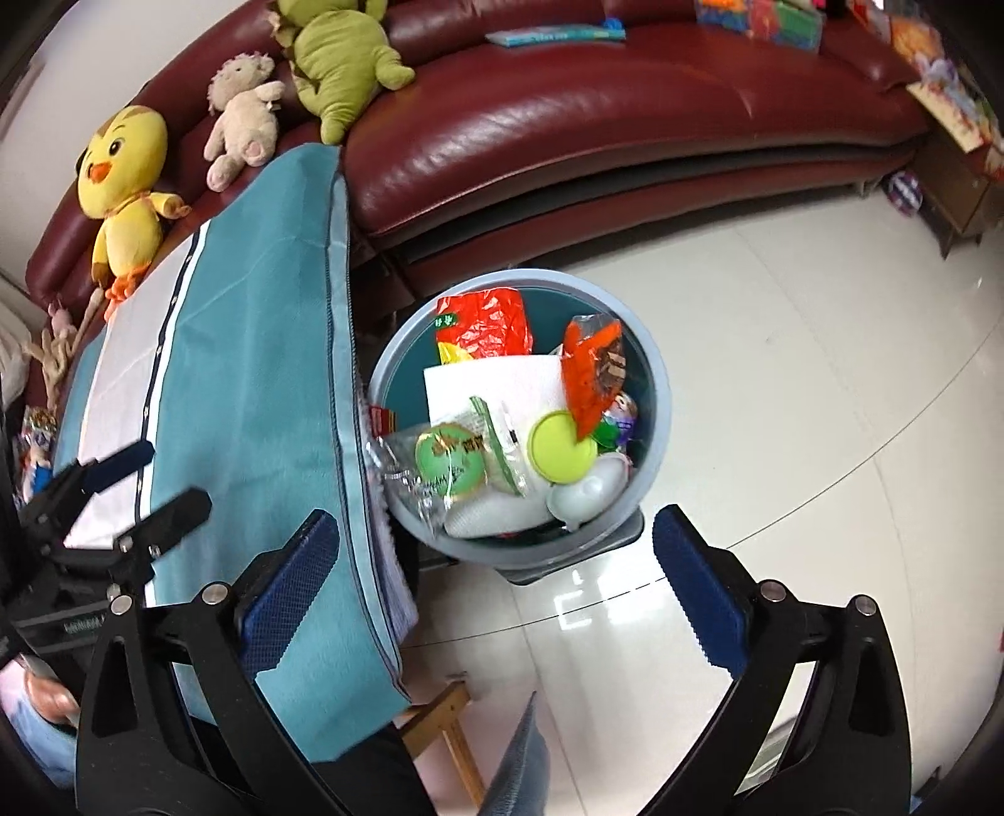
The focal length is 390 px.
1. I'm curious how wide the yellow-green lid located at column 561, row 449 is. In metres, please.
0.056
2. Which is the more faraway one, the dark red sofa located at column 627, row 106 or the red bag located at column 486, row 320?
dark red sofa
3. What is the depth value of the orange wrapper located at column 590, row 371? In metres, please.
0.243
4. the depth at the white paper sheet located at column 495, row 383? In metres, please.
0.287
5. Any idea how far the dark red sofa located at column 627, row 106 is from the orange wrapper located at column 590, row 371? In metres, please.
0.514
6. Planning a pinch grasp on the red bag located at column 486, row 320: how wide is it? In metres, please.
0.075
7. Which has the lower depth value, the blue-rimmed trash bin located at column 659, row 402 or the wooden stool leg located at column 452, row 735?
blue-rimmed trash bin
